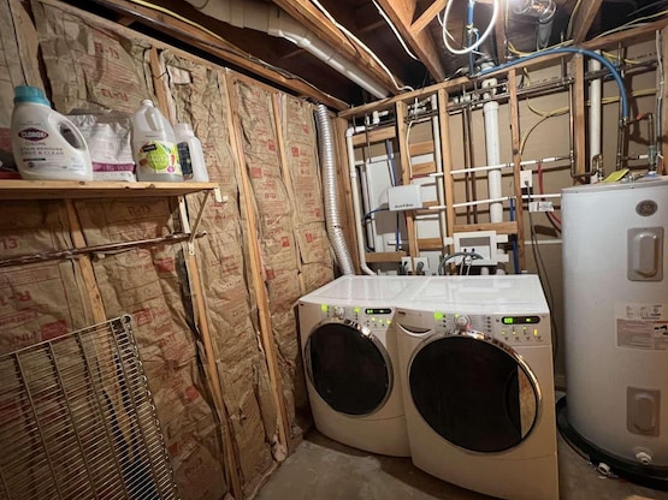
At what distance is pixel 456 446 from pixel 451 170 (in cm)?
170

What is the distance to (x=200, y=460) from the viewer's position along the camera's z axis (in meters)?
1.43

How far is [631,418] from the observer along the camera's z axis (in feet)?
4.51

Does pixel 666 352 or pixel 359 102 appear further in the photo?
pixel 359 102

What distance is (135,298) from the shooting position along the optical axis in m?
1.25

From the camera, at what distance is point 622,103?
65.2 inches

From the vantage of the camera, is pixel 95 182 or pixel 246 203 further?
pixel 246 203

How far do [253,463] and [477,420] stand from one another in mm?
1176

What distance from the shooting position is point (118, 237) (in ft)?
4.00

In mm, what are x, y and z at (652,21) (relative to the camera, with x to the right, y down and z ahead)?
(1707, -1226, 1594)

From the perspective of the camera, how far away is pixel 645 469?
1.38m

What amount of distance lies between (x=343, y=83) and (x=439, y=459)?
2664 millimetres

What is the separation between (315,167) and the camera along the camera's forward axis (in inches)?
91.0

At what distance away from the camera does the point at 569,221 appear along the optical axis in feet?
4.80

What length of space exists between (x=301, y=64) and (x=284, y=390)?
84.7 inches

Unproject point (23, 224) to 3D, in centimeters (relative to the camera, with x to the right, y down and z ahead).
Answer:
(-96, -8, 101)

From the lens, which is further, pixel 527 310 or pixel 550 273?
pixel 550 273

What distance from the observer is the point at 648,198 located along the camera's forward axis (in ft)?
3.98

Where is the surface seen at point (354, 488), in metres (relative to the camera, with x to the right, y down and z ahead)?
(0.11, 1.25, 1.62)

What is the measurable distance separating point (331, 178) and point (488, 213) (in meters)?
1.15

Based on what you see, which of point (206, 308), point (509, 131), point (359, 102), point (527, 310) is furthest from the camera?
point (359, 102)

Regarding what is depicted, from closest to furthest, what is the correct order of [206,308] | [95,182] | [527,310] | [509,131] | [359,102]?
1. [95,182]
2. [527,310]
3. [206,308]
4. [509,131]
5. [359,102]

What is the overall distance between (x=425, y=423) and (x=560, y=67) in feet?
7.23
